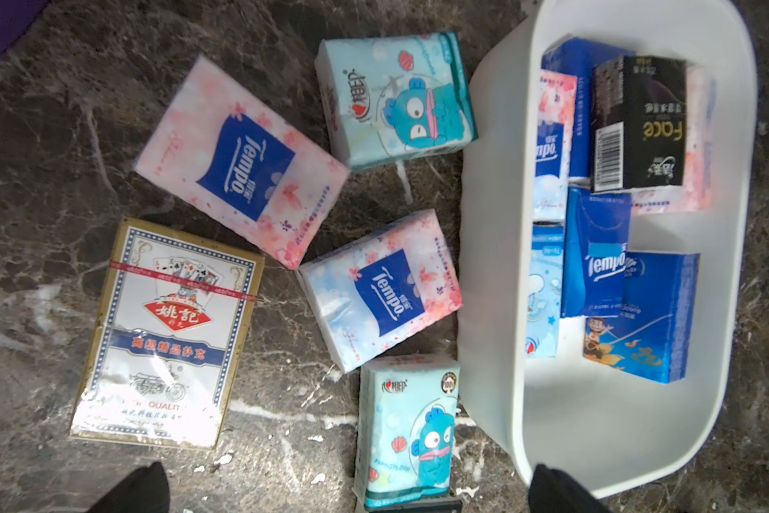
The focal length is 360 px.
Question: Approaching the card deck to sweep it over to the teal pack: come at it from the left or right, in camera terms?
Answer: left

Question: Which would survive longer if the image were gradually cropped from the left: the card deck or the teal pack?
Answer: the teal pack

